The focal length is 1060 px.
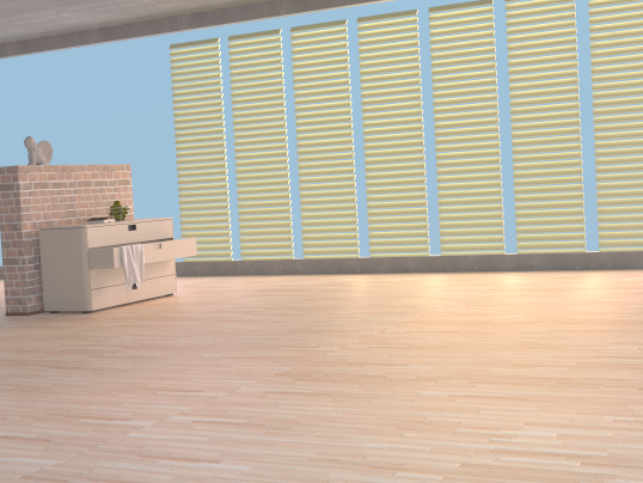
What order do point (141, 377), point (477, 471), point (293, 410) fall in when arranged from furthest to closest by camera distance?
point (141, 377) → point (293, 410) → point (477, 471)

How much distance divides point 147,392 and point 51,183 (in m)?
3.75

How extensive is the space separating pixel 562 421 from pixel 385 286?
469 cm

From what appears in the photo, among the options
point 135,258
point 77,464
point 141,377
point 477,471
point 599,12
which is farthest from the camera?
point 599,12

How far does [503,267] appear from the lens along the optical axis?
887 cm

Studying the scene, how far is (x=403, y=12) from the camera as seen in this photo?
9.11m

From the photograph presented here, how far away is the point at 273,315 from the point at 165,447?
132 inches

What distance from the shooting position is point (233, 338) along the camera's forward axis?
5.63 metres

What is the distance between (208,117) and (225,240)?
1170 millimetres

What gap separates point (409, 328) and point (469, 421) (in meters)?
2.26

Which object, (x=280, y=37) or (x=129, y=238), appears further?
(x=280, y=37)

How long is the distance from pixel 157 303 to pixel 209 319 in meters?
1.29

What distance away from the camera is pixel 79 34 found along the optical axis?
10.4m

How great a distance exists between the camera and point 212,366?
477 centimetres

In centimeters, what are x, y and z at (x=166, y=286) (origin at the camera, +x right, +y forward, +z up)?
(-120, 812, -35)

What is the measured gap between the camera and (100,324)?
21.5 ft

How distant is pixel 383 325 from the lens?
588 centimetres

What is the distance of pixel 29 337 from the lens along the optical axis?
608 centimetres

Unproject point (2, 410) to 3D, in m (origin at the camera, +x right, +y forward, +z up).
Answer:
(-1.22, 3.96, -0.65)

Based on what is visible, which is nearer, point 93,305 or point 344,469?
point 344,469

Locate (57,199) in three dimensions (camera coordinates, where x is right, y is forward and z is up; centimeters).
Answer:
(-193, 764, 31)

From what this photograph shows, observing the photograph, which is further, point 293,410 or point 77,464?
point 293,410

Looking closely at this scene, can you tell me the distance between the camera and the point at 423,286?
7.96m
